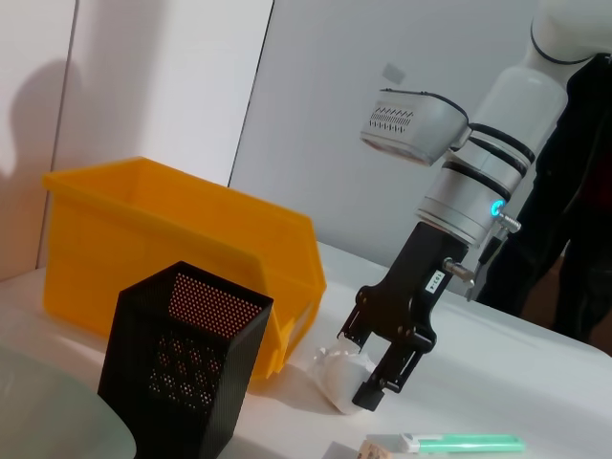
Query: what depth is the paper ball @ x=335, y=375 at
Use meters. Format: JSON
Result: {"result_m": 0.466}
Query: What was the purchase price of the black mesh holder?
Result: The price of the black mesh holder cannot be determined from the photograph.
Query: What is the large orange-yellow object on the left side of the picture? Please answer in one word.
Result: Bin
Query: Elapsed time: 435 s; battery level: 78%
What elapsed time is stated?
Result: The stated elapsed time is 435 s.
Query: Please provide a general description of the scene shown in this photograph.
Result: A white robotic arm with a black gripper reaches down towards a crumpled white object on a white table. An orange-yellow bin and a black mesh holder stand to the left, and a green and white stick-like item lies in the lower right. A pale wall is behind the table, and a dark-clothed figure is partly visible at the right edge.
